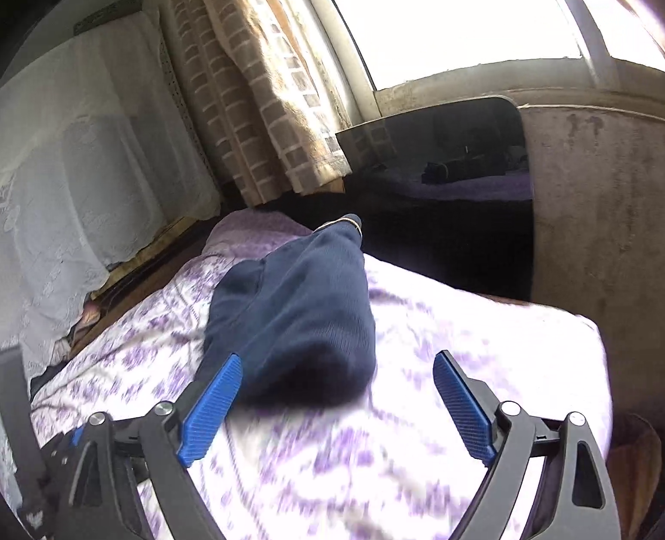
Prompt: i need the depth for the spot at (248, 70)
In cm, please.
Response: 34.4 cm

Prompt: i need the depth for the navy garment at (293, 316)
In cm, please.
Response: 20.9 cm

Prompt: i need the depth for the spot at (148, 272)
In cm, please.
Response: 68.3 cm

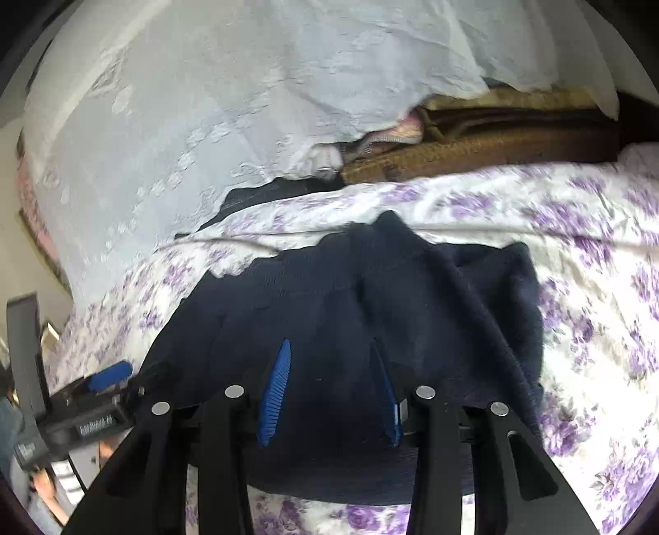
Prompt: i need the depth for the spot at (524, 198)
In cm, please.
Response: 18.8 cm

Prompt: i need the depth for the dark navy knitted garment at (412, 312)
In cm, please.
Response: 17.5 cm

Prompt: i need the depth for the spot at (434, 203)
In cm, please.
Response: 23.2 cm

